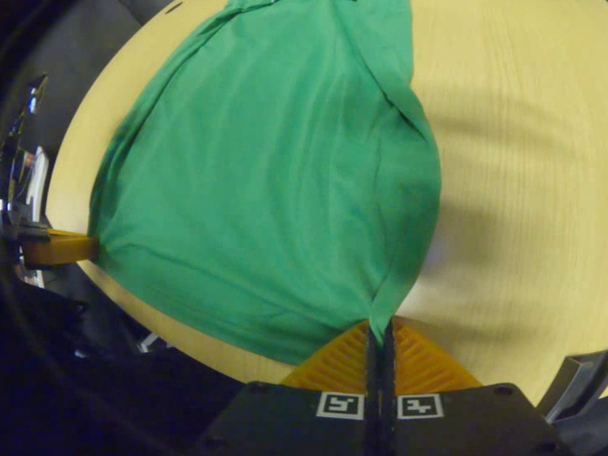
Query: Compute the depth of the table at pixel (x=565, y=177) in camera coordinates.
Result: About 0.099 m
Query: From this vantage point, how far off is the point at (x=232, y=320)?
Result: About 0.169 m
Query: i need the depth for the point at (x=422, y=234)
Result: About 0.129 m
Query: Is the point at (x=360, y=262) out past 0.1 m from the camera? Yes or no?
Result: Yes
